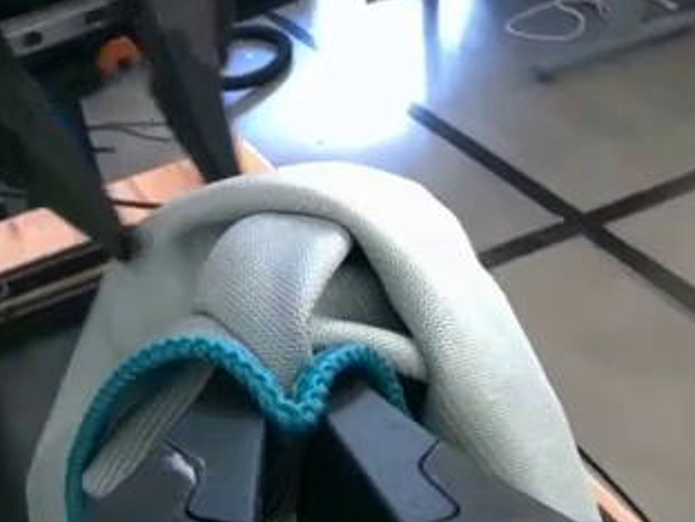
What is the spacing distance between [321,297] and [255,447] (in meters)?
0.04

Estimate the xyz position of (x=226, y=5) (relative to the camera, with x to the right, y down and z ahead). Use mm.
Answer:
(-36, -76, 214)

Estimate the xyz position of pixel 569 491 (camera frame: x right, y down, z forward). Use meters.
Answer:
(0.032, 0.034, 0.115)

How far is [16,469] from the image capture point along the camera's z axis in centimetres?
48.5

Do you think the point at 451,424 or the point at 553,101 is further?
the point at 553,101

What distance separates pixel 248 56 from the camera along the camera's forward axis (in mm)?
3056

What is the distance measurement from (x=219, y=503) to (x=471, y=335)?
6.0 cm

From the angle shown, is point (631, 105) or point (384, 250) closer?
point (384, 250)

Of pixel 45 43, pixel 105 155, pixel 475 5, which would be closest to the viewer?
pixel 45 43

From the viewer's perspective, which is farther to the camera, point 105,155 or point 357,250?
point 105,155

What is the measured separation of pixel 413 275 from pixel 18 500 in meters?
0.45

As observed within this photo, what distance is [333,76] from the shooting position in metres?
2.91

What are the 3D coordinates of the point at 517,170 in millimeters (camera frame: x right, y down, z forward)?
(501, -272, 2313)

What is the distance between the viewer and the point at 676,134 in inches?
95.39

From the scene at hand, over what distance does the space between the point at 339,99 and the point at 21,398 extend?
91.92 inches

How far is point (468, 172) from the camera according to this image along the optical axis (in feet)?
7.61

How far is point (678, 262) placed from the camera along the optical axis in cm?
195.1

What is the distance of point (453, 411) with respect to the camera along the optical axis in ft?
0.36

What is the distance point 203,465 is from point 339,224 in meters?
0.06

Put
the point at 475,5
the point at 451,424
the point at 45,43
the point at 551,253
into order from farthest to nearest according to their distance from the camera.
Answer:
the point at 475,5 > the point at 551,253 > the point at 45,43 > the point at 451,424

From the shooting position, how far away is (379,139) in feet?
8.23

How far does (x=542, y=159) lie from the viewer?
2.35m

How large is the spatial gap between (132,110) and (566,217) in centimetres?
164.9
